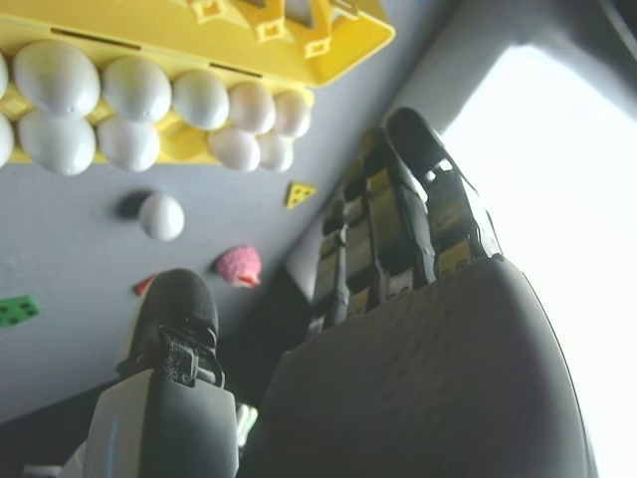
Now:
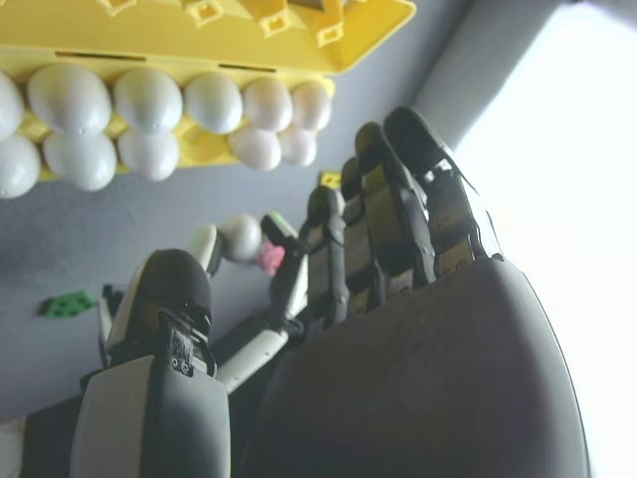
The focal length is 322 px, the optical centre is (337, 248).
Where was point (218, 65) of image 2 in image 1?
[209, 63]
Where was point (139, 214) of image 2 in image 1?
[104, 211]
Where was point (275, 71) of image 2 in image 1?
[261, 76]
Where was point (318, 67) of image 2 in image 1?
[300, 78]
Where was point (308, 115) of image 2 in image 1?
[288, 121]
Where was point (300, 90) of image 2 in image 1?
[282, 97]
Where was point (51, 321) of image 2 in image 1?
out of view
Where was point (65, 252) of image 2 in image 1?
[15, 248]
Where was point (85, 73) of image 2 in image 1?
[77, 53]
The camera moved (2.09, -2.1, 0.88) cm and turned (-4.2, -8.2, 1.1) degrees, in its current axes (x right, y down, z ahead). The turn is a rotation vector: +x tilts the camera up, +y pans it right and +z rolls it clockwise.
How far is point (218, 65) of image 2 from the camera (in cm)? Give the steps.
Match in image 1: (209, 63)
Lens distortion: small
With the camera's turn undone = (209, 63) rotated by (4.2, 8.2, -1.1) degrees = (252, 42)
Shift in x = 252 - 218 = 34 px
Pixels from centre = 252 - 337 = -85 px
Depth = (focal length * move right - pixels from centre * move ahead) / shift = (322 * 2.09 - (-85) * 0.88) / 34 = (672.98 - (-74.8)) / 34 = 747.78 / 34 = 22.0 cm
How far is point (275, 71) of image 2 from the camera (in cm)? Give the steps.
Match in image 1: (261, 76)
Lens distortion: small
With the camera's turn undone = (261, 76) rotated by (4.2, 8.2, -1.1) degrees = (303, 50)
Shift in x = 303 - 275 = 28 px
Pixels from centre = 303 - 337 = -34 px
Depth = (focal length * move right - pixels from centre * move ahead) / shift = (322 * 2.09 - (-34) * 0.88) / 28 = (672.98 - (-29.92)) / 28 = 702.9 / 28 = 25.1 cm
